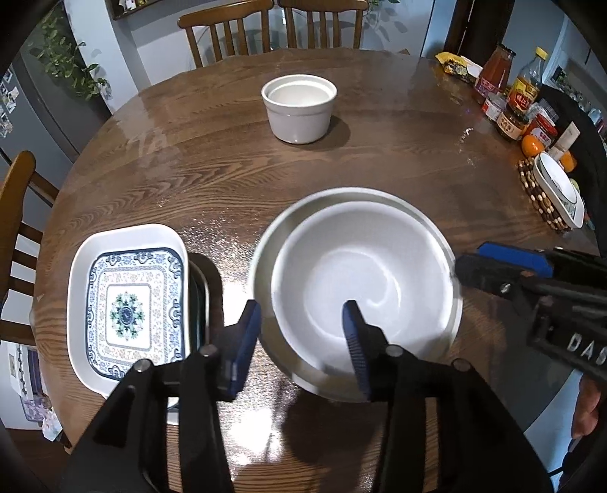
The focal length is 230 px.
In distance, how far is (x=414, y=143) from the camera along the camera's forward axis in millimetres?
270

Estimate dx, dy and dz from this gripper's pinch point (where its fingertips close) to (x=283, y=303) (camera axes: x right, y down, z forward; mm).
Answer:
(-13, -1, 9)

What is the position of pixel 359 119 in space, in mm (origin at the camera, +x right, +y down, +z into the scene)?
(77, -182, 288)

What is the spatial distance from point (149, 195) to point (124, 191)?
0.058 meters

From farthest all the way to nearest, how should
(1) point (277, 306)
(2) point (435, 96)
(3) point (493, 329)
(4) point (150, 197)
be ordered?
1. (2) point (435, 96)
2. (4) point (150, 197)
3. (3) point (493, 329)
4. (1) point (277, 306)

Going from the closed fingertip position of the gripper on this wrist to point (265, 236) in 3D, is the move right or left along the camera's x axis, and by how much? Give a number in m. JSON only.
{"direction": "left", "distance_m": 0.025}

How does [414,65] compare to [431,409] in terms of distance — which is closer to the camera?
[431,409]

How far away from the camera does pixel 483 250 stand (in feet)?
0.417

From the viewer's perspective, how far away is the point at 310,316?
174 mm

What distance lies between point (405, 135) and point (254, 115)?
21.7cm

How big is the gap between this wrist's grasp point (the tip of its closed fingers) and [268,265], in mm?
36

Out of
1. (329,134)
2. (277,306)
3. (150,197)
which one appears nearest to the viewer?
(277,306)

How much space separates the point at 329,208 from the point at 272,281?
63mm

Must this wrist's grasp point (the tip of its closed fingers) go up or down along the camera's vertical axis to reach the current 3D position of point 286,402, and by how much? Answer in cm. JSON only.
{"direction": "down", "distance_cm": 8.6}

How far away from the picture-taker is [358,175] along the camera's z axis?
0.798 ft

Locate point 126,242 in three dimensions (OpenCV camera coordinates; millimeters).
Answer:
(-164, -5, 168)

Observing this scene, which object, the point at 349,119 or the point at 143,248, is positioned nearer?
the point at 143,248

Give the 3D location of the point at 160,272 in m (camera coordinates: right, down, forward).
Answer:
(-0.121, 0.020, 0.167)

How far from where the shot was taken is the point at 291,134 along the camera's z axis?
243 mm

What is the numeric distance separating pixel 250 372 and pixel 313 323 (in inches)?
2.57

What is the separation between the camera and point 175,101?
333mm

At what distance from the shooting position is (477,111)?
0.340 m

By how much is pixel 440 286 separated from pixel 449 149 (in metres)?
0.249

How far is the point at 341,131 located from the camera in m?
0.275

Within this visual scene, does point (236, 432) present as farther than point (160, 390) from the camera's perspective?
Yes

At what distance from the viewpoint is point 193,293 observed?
161 mm

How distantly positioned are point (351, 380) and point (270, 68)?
519 millimetres
